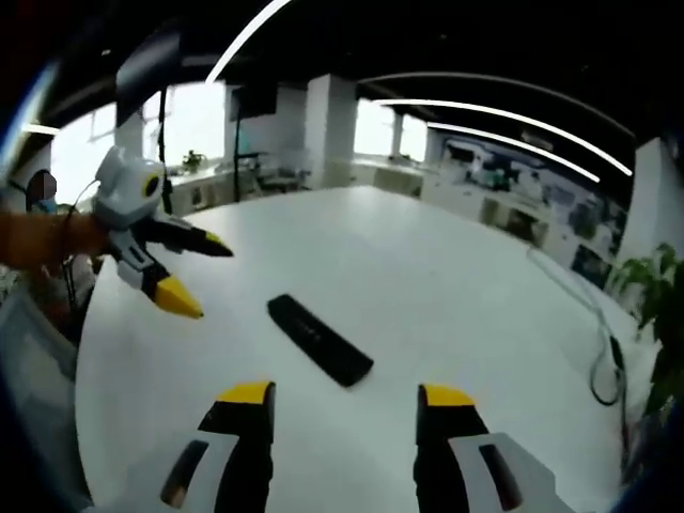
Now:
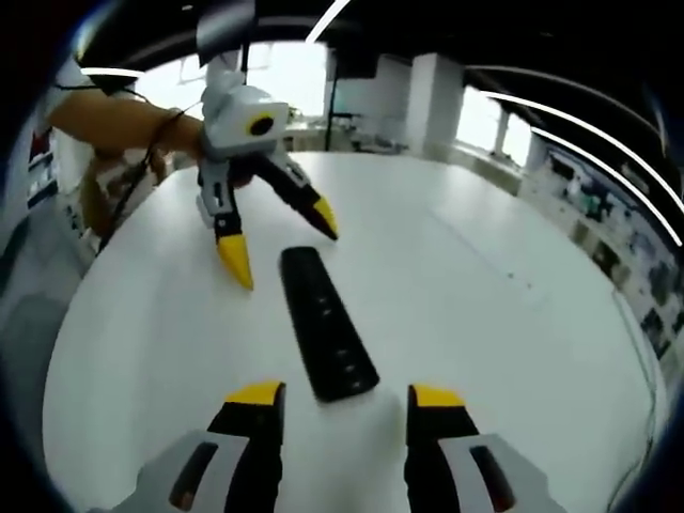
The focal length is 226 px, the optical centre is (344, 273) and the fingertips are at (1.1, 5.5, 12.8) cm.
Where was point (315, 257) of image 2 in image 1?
[292, 301]
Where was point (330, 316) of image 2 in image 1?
[321, 339]
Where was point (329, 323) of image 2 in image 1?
[324, 342]
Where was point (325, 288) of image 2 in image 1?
[309, 321]
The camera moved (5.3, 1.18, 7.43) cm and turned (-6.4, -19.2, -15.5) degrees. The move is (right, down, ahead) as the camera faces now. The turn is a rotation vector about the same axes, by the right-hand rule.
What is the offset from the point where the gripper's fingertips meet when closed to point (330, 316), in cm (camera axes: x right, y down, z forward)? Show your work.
Match in image 1: (321, 339)
Lens distortion: small
Corrected for the turn = (321, 339) rotated by (6.4, 19.2, 15.5) degrees = (383, 315)
Parallax in x = 383 - 330 = 53 px
Pixels from centre = 383 - 344 = 39 px
Depth = (focal length · move right - pixels from centre · move ahead) / parallax = (226 · 5.3 - 39 · 7.43) / 53 = (1197.8 - 289.77) / 53 = 908.03 / 53 = 17.1 cm
Right of the camera = (x - centre x) · depth / focal length = (330 - 344) · 17.1 / 226 = -1.1 cm
Down from the camera = (y - centre y) · depth / focal length = (316 - 273) · 17.1 / 226 = 3.3 cm
From the fingertips = (right, down, depth) - fingertips = (-1.1, 3.3, 17.1) - (1.1, 5.5, 12.8) = (-2.2, -2.2, 4.3) cm
Would the fingertips close on that exact spot? no
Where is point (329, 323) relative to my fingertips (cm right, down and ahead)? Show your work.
Match in image 1: (324, 342)
Lens distortion: small
Corrected for the turn = (324, 342) rotated by (6.4, 19.2, 15.5) degrees = (385, 319)
Parallax in x = 385 - 329 = 56 px
Pixels from centre = 385 - 344 = 41 px
Depth = (focal length · move right - pixels from centre · move ahead) / parallax = (226 · 5.3 - 41 · 7.43) / 56 = (1197.8 - 304.63) / 56 = 893.17 / 56 = 15.9 cm
Right of the camera = (x - centre x) · depth / focal length = (329 - 344) · 15.9 / 226 = -1.1 cm
Down from the camera = (y - centre y) · depth / focal length = (323 - 273) · 15.9 / 226 = 3.5 cm
From the fingertips = (right, down, depth) - fingertips = (-1.1, 3.5, 15.9) - (1.1, 5.5, 12.8) = (-2.2, -2.0, 3.1) cm
Would the fingertips close on that exact spot? no
